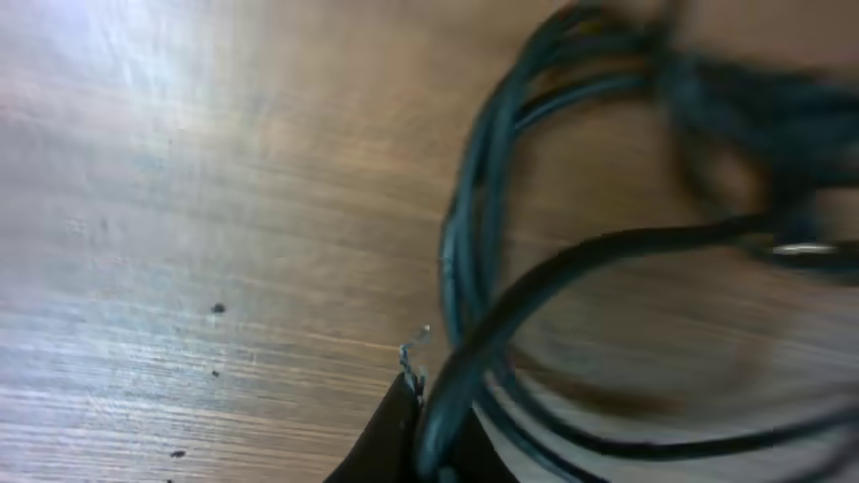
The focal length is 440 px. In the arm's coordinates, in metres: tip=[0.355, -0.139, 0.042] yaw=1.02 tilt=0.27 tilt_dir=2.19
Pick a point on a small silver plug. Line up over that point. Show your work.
Small silver plug: at (807, 250)
Going straight down, the gripper lands at: (411, 313)
Gap right in the picture ≈ 0.139 m
Gap up in the picture ≈ 0.020 m
Picture right, in the arm's axes = (cos(yaw), sin(yaw)) = (cos(1.02), sin(1.02)) = (0.523, 0.852)
Picture up, in the arm's axes = (-sin(yaw), cos(yaw)) = (-0.852, 0.523)
Move = gap right * picture right + gap up * picture up = 0.139 * (0.523, 0.852) + 0.020 * (-0.852, 0.523) = (0.056, 0.129) m
New position = tip + move = (0.355, -0.139) + (0.056, 0.129) = (0.411, -0.010) m
Distance to move = sqrt(0.056^2 + 0.129^2) = 0.141 m
Lined up already (within 0.02 m)? 0.141 >= 0.02, so no
